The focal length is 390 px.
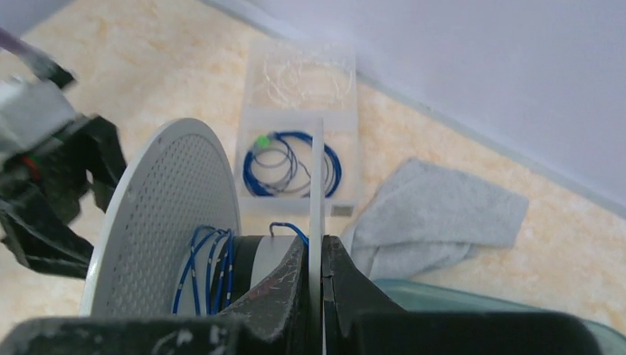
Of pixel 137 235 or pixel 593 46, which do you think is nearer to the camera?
pixel 137 235

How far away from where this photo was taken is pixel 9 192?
25.1cm

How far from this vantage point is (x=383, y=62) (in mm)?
670

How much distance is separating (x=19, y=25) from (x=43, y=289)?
1.742ft

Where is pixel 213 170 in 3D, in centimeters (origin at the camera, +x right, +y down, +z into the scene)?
(-5.1, -0.3, 20.5)

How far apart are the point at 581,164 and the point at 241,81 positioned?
56.4cm

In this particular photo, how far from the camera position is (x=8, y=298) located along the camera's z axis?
1.655ft

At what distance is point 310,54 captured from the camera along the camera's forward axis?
684 mm

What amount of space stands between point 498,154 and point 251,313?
62.7cm

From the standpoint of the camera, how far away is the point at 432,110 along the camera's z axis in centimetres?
66.1

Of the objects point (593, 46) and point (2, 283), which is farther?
point (2, 283)

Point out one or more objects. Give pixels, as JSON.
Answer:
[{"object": "coiled bright blue wire", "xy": [291, 162]}]

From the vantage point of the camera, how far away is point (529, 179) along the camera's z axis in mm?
594

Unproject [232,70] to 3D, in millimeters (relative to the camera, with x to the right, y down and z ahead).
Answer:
(-138, -186, 690)

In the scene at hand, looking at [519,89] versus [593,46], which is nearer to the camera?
[593,46]

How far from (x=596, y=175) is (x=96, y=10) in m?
0.920

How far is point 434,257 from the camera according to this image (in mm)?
486

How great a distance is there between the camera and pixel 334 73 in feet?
2.221
